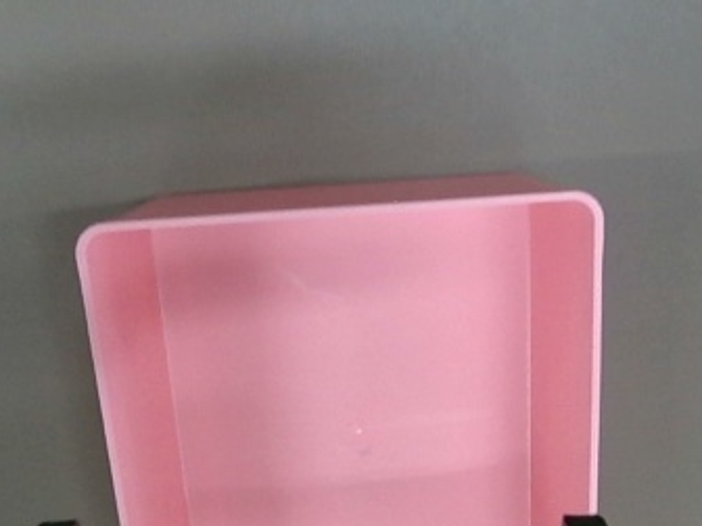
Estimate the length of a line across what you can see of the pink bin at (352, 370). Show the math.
True size ≈ 24.1 cm
Opposite edges: (111, 455), (594, 455)
Apparent size = 594 − 111 = 483 px
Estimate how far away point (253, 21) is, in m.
0.43
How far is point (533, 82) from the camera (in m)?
0.45
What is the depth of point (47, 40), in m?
0.43
